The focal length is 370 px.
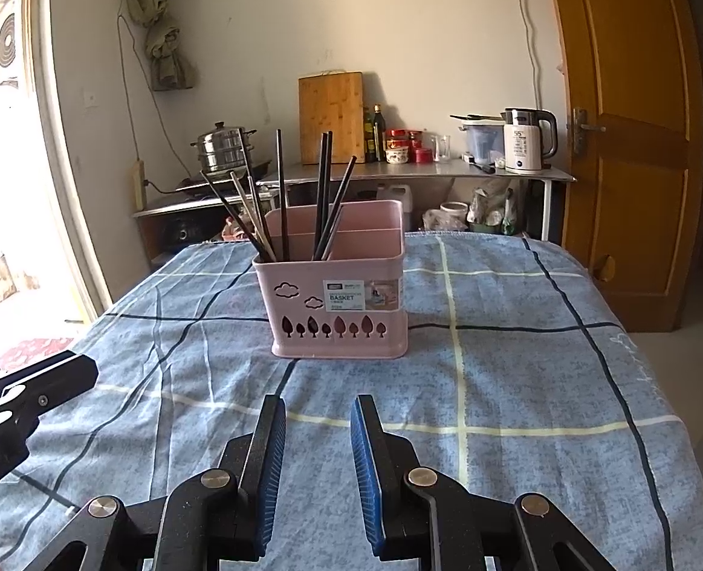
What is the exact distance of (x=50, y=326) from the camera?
1.982 m

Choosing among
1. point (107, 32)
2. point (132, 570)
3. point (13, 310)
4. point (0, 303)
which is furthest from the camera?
point (0, 303)

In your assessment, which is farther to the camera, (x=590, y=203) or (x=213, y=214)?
(x=213, y=214)

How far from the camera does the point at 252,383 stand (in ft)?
1.147

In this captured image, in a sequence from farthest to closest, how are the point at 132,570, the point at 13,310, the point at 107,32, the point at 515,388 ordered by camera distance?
1. the point at 13,310
2. the point at 107,32
3. the point at 515,388
4. the point at 132,570

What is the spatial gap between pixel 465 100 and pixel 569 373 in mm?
1543

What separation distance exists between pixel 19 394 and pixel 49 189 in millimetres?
1556

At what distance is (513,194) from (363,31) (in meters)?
1.007

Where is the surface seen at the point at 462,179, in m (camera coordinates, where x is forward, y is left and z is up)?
(1.669, -0.530, 0.504)

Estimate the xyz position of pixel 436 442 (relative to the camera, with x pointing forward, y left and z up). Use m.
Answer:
(0.269, -0.069, -0.122)

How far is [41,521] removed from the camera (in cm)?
18.0

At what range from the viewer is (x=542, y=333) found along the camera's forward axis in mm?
381

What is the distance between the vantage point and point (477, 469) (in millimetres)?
237

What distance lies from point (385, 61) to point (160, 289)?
4.818ft

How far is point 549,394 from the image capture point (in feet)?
0.965

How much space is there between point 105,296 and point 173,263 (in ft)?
3.286

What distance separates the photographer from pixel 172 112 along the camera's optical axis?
1672 millimetres

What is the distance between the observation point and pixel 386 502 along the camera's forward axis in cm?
7.2

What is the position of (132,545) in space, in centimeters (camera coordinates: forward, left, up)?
(5.5, 4.6, -5.6)

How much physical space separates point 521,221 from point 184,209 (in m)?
1.491

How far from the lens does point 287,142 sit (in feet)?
5.703

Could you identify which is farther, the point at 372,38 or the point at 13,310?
the point at 13,310

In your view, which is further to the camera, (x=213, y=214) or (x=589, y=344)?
(x=213, y=214)
